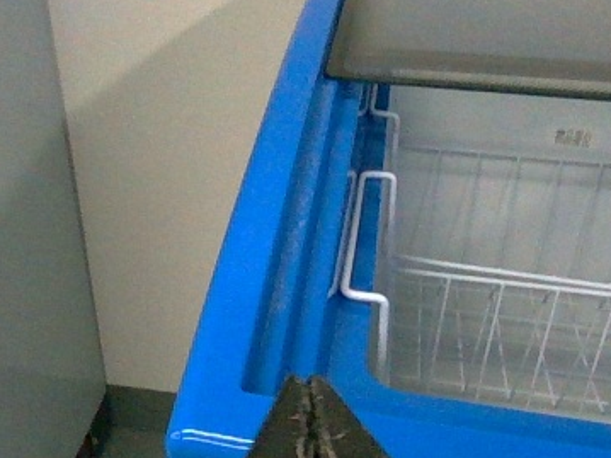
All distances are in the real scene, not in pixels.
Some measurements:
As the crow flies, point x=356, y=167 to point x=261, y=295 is 0.19 metres.
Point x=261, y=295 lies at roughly 0.26 metres from the camera.
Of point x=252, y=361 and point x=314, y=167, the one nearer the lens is point x=252, y=361.
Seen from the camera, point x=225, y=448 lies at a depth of 0.21 metres.
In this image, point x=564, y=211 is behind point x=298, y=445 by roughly 0.66 metres.
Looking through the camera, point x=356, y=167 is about 0.44 metres away.
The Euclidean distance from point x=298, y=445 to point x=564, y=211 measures 0.71 metres.
